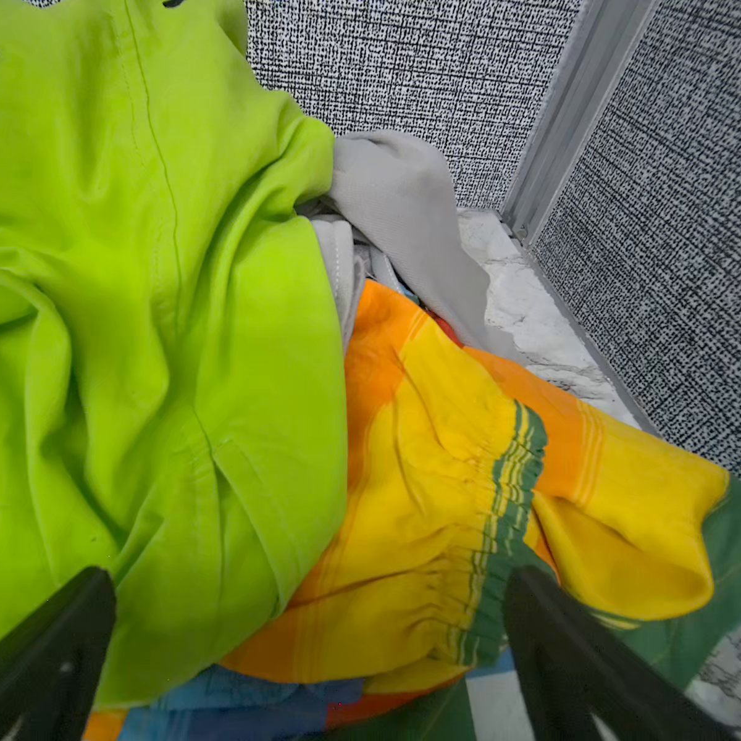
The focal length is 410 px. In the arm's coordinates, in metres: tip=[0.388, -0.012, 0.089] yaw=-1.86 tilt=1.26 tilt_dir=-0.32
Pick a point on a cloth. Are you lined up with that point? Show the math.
Cloth: pixel (41, 359)
Going straight down, the gripper lands at: (293, 651)
Error right in the picture: about -0.078 m
Error up in the picture: about 0.054 m
Picture right, in the arm's axes = (cos(yaw), sin(yaw)) = (cos(-1.86), sin(-1.86)) = (-0.285, -0.958)
Picture up, in the arm's axes = (-sin(yaw), cos(yaw)) = (0.958, -0.285)
Move = error right * picture right + error up * picture up = -0.078 * (-0.285, -0.958) + 0.054 * (0.958, -0.285) = (0.074, 0.059) m
Target = tip + move = (0.388, -0.012) + (0.074, 0.059) = (0.462, 0.047) m
Length of the move = sqrt(0.074^2 + 0.059^2) = 0.095 m
Lined up (within 0.02 m)? 0.095 >= 0.02, so no
